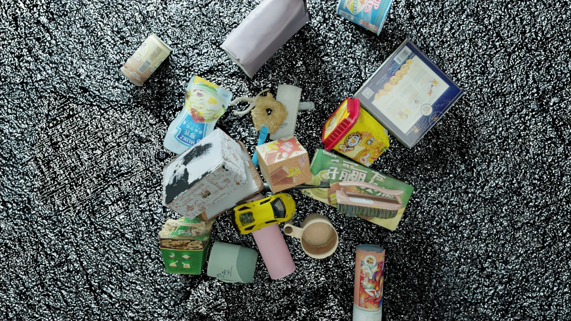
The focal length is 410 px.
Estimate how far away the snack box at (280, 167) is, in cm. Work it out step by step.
Edges: (260, 171), (308, 155)
True size across the view ≈ 11.3 cm
Size in the image = √((308 - 260)² + (171 - 155)²) = 51 px
Depth = focal length · true size / size in the image = 410 · 11.3 / 51 = 90.8 cm
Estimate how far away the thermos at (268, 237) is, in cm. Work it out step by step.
Edges: (250, 197), (284, 277)
True size across the view ≈ 20.5 cm
Size in the image = √((284 - 250)² + (277 - 197)²) = 87 px
Depth = focal length · true size / size in the image = 410 · 20.5 / 87 = 96.6 cm
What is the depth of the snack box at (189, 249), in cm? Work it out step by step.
Edges: (183, 216), (183, 274)
True size across the view ≈ 13.5 cm
Size in the image = 274 - 216 = 58 px
Depth = focal length · true size / size in the image = 410 · 13.5 / 58 = 95.4 cm
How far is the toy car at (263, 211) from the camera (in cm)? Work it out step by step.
Edges: (232, 223), (295, 202)
True size across the view ≈ 14.9 cm
Size in the image = √((295 - 232)² + (223 - 202)²) = 66 px
Depth = focal length · true size / size in the image = 410 · 14.9 / 66 = 92.6 cm
